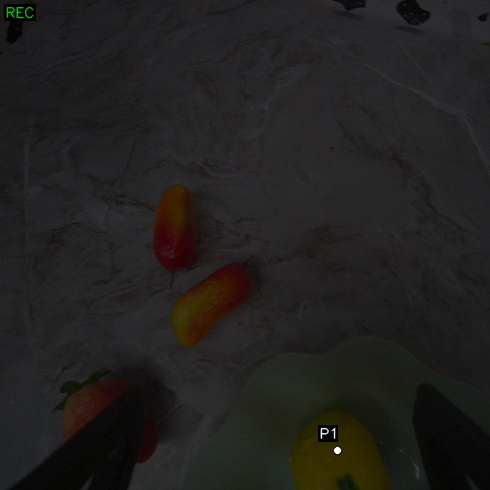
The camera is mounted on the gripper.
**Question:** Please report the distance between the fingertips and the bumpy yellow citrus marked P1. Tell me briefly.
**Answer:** About 10.6 centimeters straight-line.

